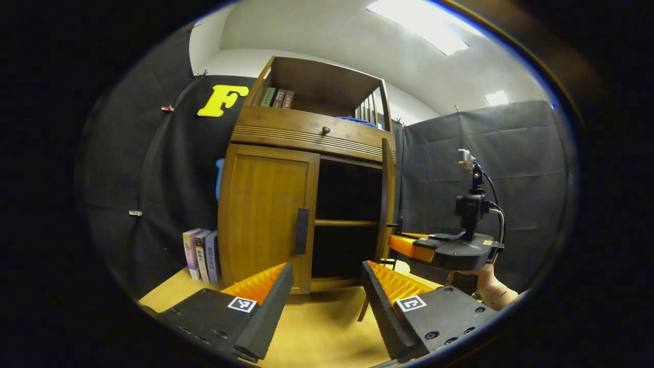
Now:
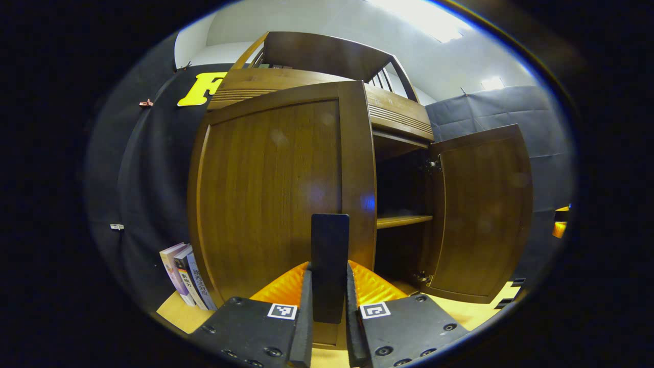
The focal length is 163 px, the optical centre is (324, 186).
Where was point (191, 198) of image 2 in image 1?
[220, 196]
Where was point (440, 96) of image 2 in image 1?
[441, 109]
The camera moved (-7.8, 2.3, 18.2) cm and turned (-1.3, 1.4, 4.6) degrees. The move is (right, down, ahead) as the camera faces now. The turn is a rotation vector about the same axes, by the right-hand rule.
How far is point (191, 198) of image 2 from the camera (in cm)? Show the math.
In image 1: (220, 196)
Lens distortion: too large to triangulate
Estimated depth ≈ 20.0 cm
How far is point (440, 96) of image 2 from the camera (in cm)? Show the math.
In image 1: (441, 109)
Lens distortion: too large to triangulate
Estimated depth ≈ 194.7 cm
